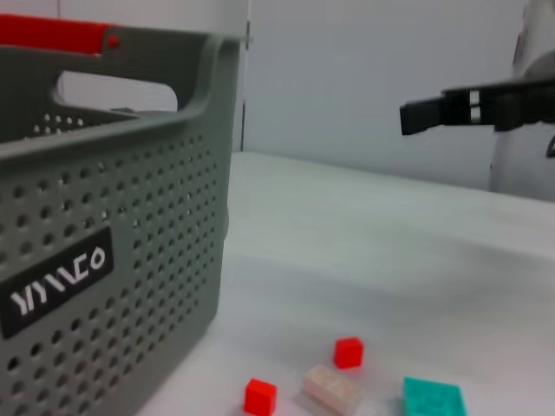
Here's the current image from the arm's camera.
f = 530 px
Input: At what distance from the camera does the bin at column 96, row 261 appear in millimeters?
Output: About 222 mm from the camera.
Input: Determine whether pixel column 28, row 65 is positioned at a distance of less than 1000 mm from the camera. Return a boolean.
Output: True
Input: Tell me how far it is between the bin at column 96, row 261 and pixel column 449, row 139. I need it in millimeters.
Output: Looks like 680 mm.
